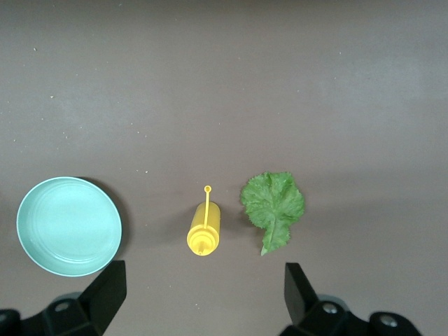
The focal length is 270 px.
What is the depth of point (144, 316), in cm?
56.7
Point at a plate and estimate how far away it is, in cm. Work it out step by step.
Pixel: (68, 223)
Edge pixels: (17, 226), (121, 226)
Apparent span = 121 − 17 = 104 px
Real span ≈ 19.7 cm
Distance from the camera = focal length × real span / apparent span = 270 × 19.7 / 104 = 51.1 cm
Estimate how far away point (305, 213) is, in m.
0.541
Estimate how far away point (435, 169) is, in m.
0.531
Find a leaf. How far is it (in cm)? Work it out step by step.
Pixel: (273, 199)
Edge pixels: (262, 174), (287, 240)
Apparent span = √((287 − 262)² + (240 − 174)²) = 71 px
Real span ≈ 14.3 cm
Distance from the camera = focal length × real span / apparent span = 270 × 14.3 / 71 = 54.4 cm
